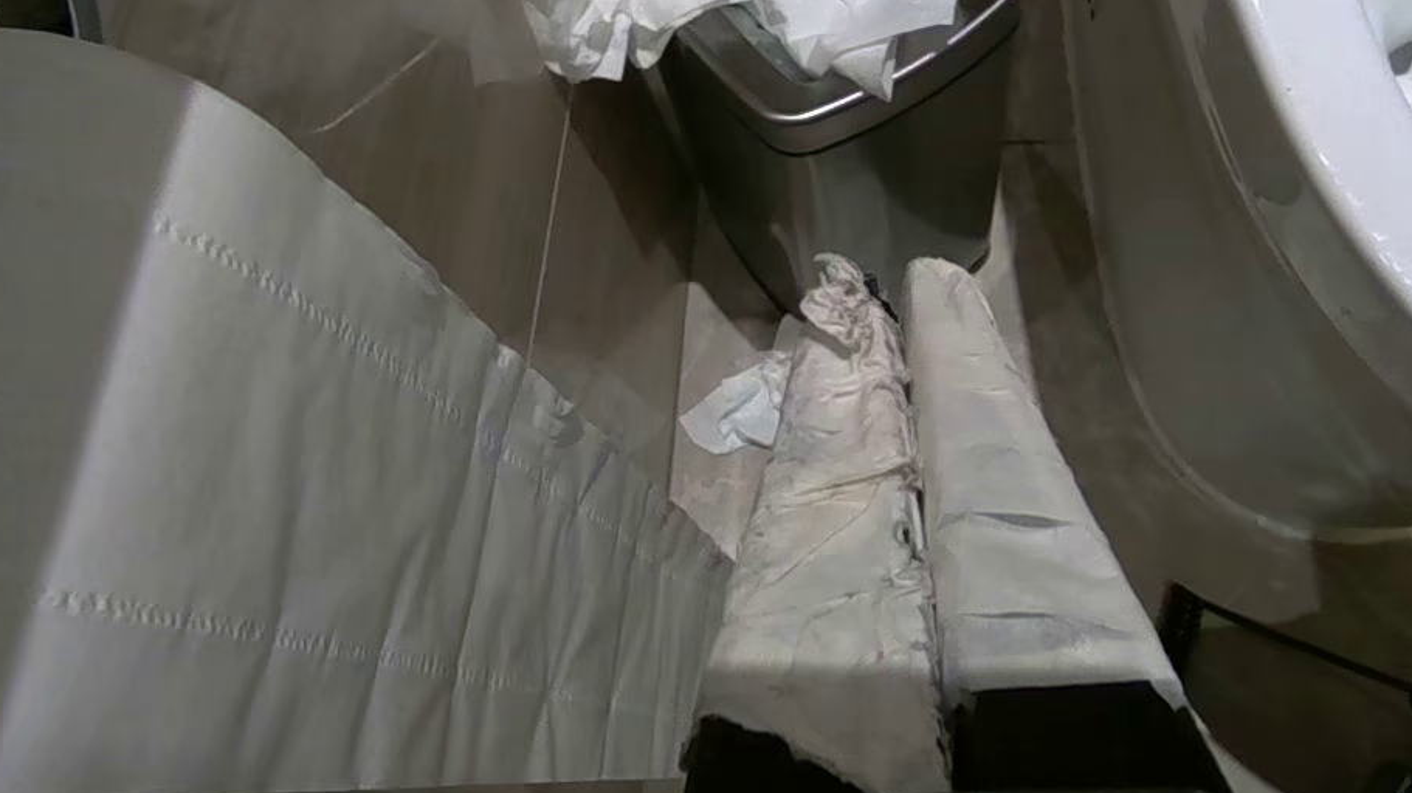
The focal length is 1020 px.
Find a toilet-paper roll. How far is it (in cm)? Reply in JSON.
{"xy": [117, 408], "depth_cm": 12.3}
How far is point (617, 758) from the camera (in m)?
0.312
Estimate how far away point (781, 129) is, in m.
0.483
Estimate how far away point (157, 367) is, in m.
0.128
